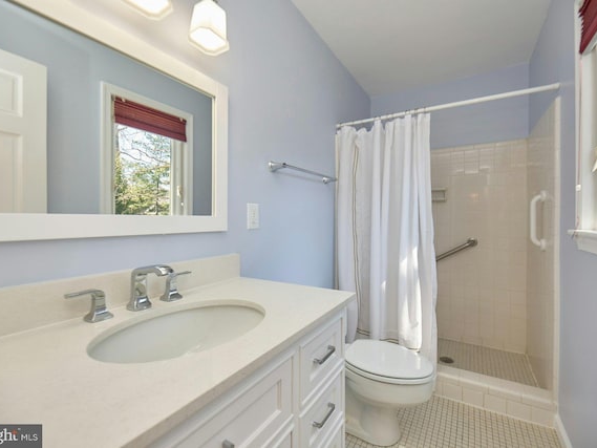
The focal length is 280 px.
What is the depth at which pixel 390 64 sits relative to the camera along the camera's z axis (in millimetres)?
2246

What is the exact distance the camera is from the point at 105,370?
50 centimetres

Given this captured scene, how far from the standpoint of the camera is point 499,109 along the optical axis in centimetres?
231

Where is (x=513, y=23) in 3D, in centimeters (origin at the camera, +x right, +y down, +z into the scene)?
(138, -129, 177)

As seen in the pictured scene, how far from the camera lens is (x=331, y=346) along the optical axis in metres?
0.90

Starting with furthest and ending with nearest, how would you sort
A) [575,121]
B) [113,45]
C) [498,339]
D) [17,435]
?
[498,339], [575,121], [113,45], [17,435]

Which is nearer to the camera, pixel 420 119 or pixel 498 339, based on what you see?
pixel 420 119

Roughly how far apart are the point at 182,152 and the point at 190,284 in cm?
50

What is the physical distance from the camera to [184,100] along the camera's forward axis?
41.9 inches

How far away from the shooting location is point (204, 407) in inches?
18.4

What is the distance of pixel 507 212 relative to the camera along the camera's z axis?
2.28m

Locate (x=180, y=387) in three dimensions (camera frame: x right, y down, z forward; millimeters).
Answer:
(-189, 263, 456)

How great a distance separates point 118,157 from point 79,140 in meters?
0.10

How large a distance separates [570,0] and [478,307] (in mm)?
2105

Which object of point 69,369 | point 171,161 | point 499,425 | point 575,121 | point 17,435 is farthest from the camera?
point 499,425

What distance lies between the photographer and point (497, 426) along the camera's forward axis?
150 centimetres

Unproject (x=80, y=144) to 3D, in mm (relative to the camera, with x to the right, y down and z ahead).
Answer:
(-600, -219, 788)

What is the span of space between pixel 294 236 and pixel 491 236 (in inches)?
70.6

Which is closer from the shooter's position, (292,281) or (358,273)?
(292,281)

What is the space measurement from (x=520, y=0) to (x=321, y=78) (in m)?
1.21

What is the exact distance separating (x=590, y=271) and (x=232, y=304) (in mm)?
1391

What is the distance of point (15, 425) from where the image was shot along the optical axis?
37 centimetres

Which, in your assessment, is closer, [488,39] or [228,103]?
[228,103]
